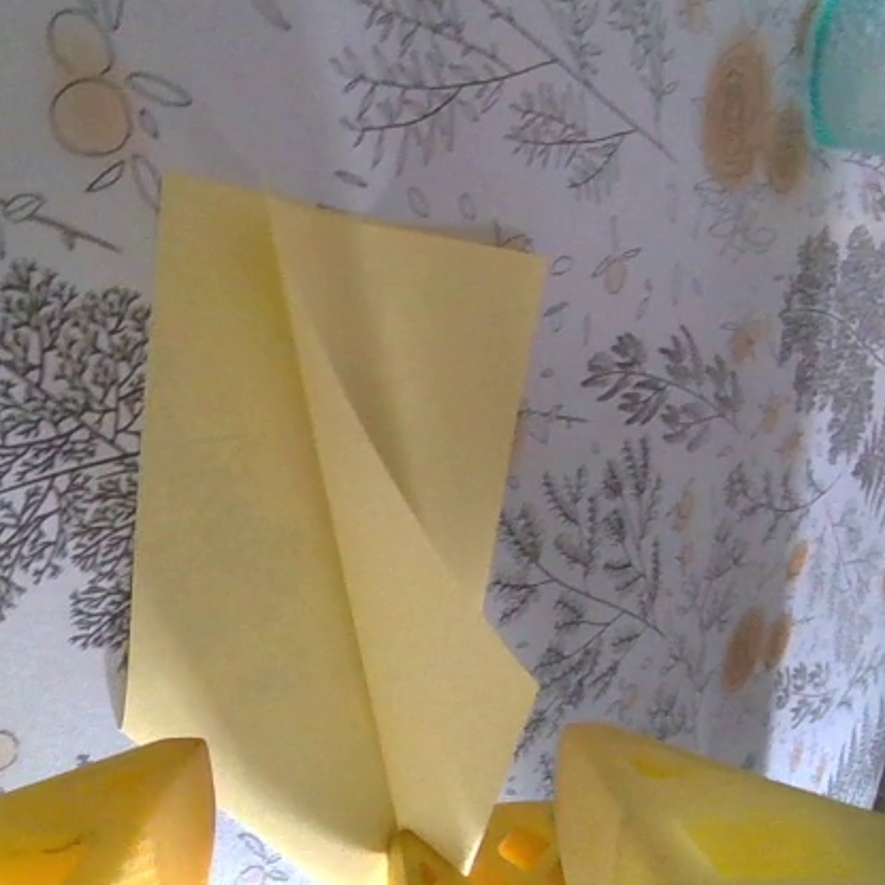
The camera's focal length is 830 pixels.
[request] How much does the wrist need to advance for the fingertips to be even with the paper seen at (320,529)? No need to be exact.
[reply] Only counting the approach direction, the paper seen at (320,529) is forward of the fingertip plane by 0.08 meters.
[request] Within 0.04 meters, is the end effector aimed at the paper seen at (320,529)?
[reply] yes
